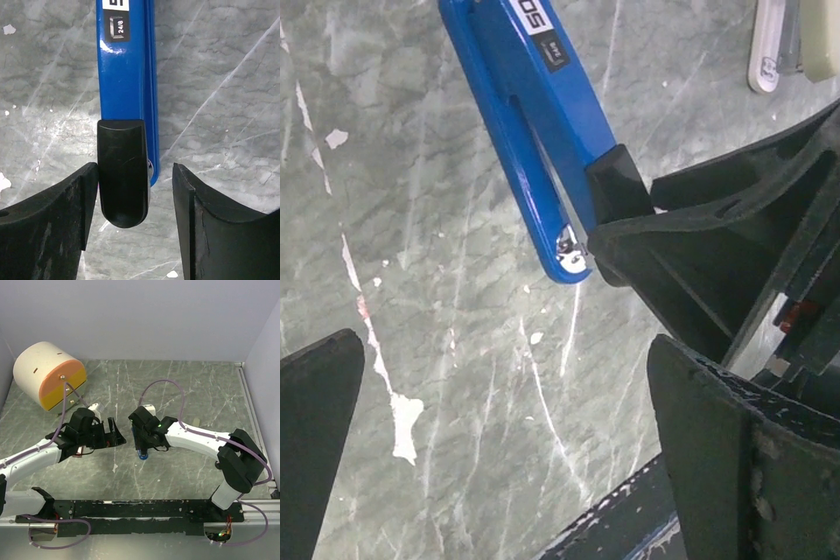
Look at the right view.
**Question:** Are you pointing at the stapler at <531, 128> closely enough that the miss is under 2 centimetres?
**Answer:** yes

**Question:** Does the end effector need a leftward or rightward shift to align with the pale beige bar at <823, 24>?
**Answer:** right

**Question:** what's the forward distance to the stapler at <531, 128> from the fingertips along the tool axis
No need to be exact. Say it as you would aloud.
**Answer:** eleven centimetres

